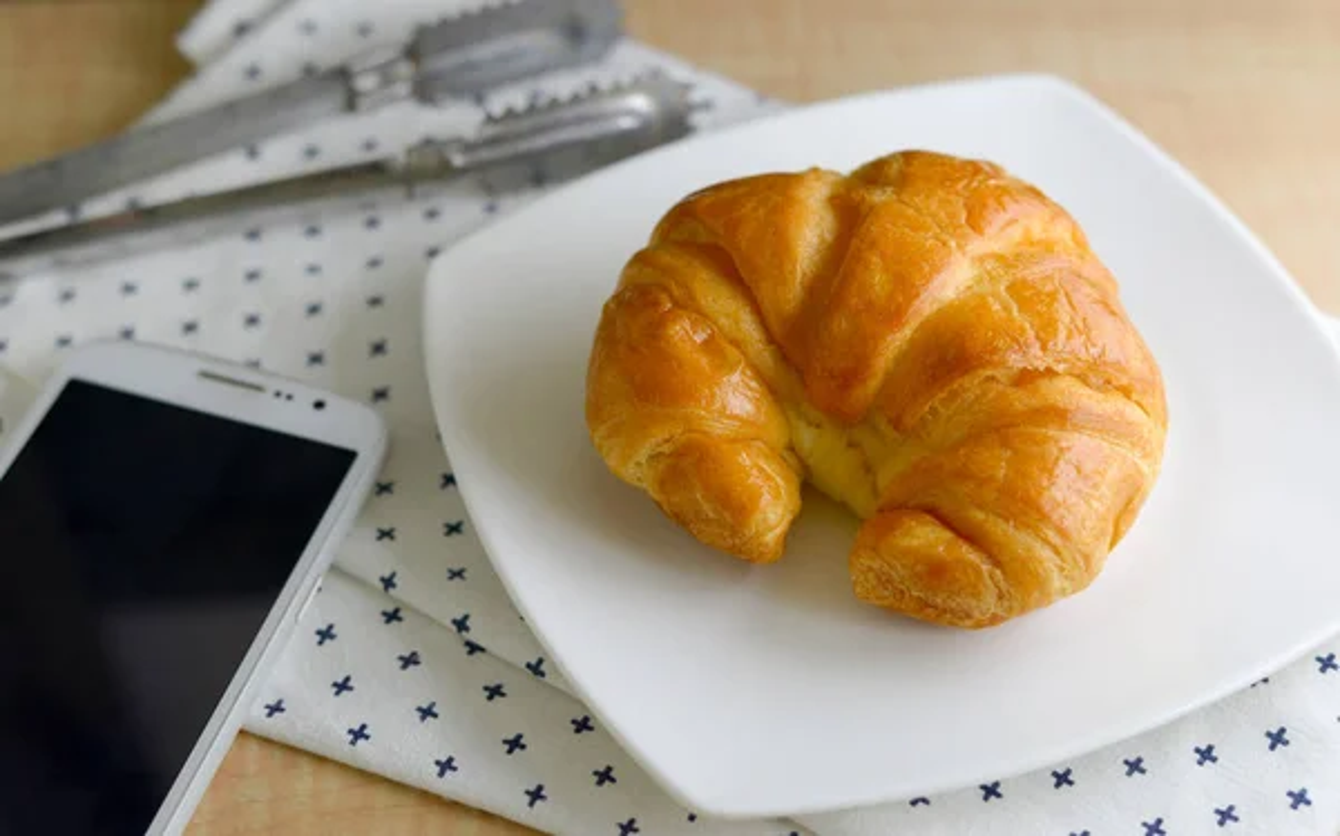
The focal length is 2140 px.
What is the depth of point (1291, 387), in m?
0.49
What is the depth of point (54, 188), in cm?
56.4
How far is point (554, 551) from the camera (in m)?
0.47
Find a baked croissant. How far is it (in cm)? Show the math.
Location: (887, 381)
Edges: (606, 305), (1160, 457)
Apparent span = sqrt((1160 - 606)^2 + (457 - 305)^2) = 574 px
True span: about 12.0 cm
Depth = focal length * true span / apparent span = 2140 * 12.0 / 574 = 44.7 cm
